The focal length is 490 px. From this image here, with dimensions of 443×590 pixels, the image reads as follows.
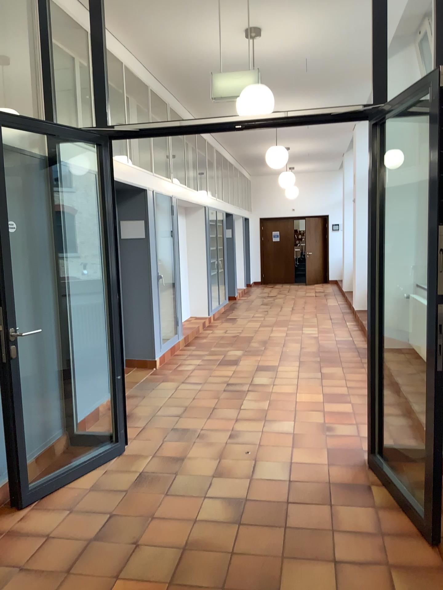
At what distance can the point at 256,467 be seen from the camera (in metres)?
3.26

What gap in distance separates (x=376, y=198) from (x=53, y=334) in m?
2.44

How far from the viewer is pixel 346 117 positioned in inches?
124

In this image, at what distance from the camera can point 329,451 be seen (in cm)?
347

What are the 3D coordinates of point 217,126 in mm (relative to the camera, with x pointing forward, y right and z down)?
(3414, -25, -1125)

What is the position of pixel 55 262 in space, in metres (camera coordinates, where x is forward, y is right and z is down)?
(3.63, -1.22, -0.19)

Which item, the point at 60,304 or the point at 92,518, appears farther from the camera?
the point at 60,304

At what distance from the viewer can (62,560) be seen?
7.87ft

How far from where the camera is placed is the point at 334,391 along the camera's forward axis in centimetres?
476

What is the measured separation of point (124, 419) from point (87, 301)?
3.45 ft

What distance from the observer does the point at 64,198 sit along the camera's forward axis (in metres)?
3.75

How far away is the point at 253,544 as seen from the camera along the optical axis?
2.47m

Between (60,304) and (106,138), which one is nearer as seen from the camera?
(106,138)

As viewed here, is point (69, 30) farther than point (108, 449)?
Yes

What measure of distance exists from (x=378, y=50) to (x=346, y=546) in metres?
2.87

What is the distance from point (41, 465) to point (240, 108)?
2.76m

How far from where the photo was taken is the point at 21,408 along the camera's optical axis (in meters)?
2.88

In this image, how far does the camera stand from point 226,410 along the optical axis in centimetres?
436

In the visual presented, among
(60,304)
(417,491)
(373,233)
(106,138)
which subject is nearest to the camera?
(417,491)

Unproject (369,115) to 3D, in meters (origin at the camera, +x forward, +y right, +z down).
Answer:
(3.07, 0.93, -1.08)

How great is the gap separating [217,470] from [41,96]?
2.88 metres

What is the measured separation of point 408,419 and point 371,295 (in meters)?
1.42

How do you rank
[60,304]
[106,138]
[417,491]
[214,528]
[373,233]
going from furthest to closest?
[60,304] > [106,138] > [373,233] > [417,491] > [214,528]
